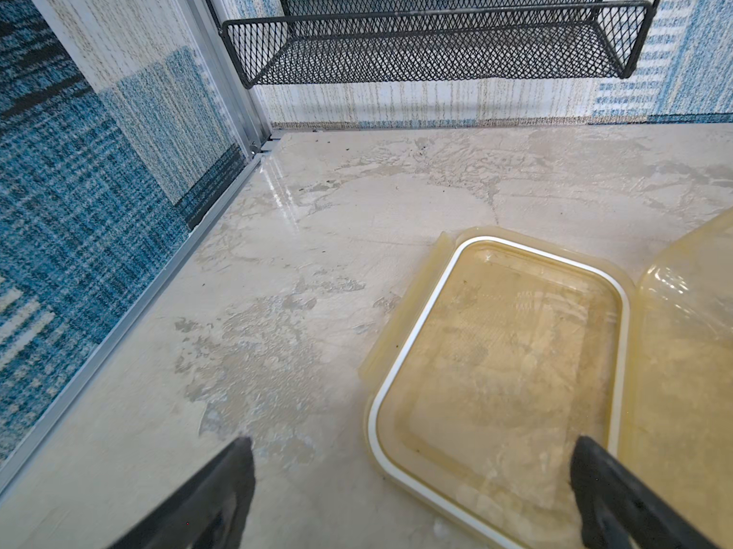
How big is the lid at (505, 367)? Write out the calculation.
Actual span ≈ 17.9 cm
Edges: (457, 522), (544, 243)
Apparent span = √((544 − 457)² + (522 − 243)²) = 292 px
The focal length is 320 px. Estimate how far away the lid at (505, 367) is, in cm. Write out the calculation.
Depth = focal length × actual span ÷ apparent span = 320 × 17.9 ÷ 292 = 19.6 cm
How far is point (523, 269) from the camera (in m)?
0.234
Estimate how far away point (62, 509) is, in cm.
16.0
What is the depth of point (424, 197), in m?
0.299
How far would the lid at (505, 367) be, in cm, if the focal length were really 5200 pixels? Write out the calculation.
Depth = focal length × actual span ÷ apparent span = 5200 × 17.9 ÷ 292 = 318.8 cm
